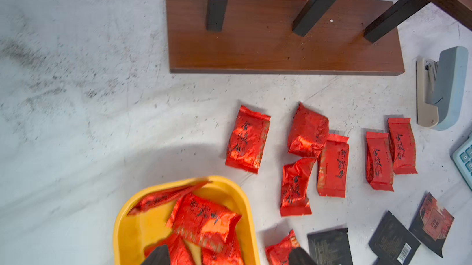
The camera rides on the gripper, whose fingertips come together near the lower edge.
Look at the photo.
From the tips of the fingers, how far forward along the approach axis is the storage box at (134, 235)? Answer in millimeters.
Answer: ~124 mm
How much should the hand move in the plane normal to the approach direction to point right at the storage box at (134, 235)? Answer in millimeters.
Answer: 131 mm left, then 131 mm down
